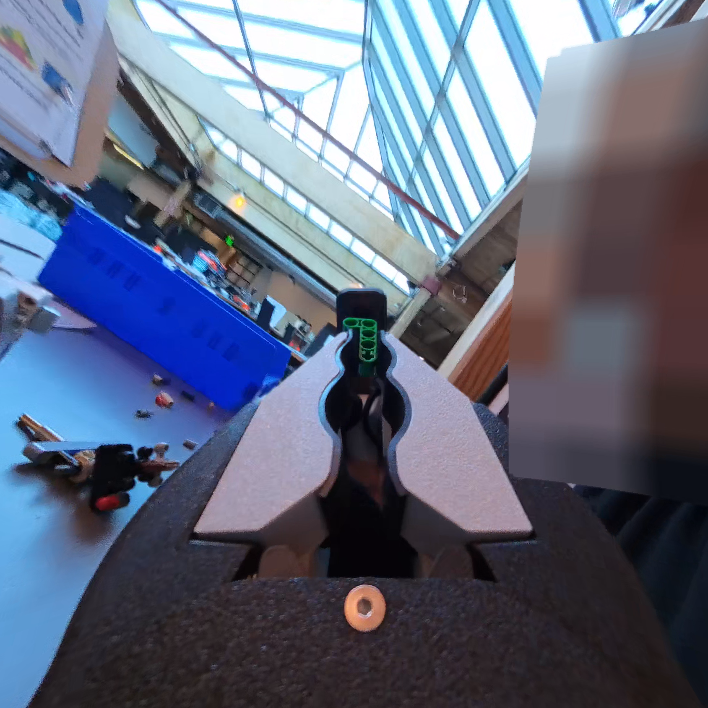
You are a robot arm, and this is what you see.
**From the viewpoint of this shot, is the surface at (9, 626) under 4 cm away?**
no

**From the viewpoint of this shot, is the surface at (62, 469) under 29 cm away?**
yes

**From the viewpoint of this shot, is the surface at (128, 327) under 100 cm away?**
yes

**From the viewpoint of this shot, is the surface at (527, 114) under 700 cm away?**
yes

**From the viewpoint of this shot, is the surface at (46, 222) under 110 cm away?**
no

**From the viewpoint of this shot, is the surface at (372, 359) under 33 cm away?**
yes

